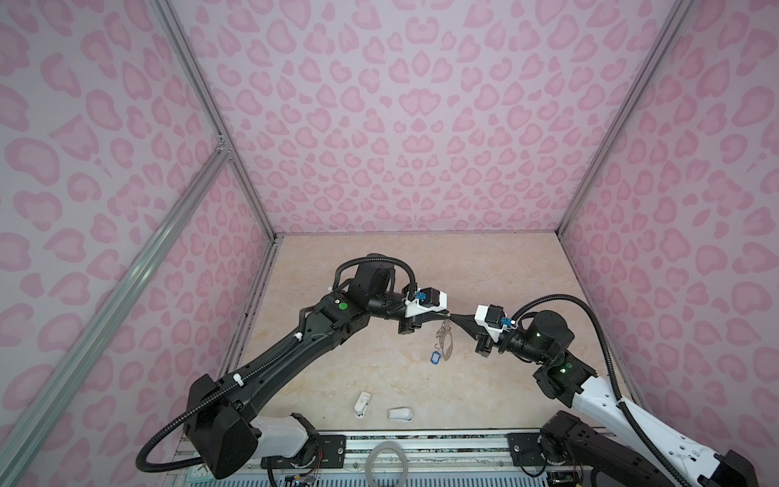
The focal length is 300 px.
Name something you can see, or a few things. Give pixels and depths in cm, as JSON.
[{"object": "white rounded plastic piece", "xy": [399, 414], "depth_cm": 78.6}, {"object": "aluminium base rail", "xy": [451, 457], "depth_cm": 74.3}, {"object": "white clip device", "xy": [361, 406], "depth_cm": 78.4}]
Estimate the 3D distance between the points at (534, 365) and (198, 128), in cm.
116.3
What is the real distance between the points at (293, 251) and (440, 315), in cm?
75.5
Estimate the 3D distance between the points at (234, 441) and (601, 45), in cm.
113.6
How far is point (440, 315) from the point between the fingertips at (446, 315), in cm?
2.8
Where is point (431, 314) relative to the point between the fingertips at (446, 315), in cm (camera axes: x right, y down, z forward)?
-3.8, -0.9, -4.0
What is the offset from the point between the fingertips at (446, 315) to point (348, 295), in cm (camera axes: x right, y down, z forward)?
-20.1, -5.3, -8.0
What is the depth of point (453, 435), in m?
0.784
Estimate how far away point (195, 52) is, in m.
0.775
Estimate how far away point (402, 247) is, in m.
1.187
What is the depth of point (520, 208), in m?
1.177
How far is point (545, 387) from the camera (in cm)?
57.5
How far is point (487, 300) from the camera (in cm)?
103.3
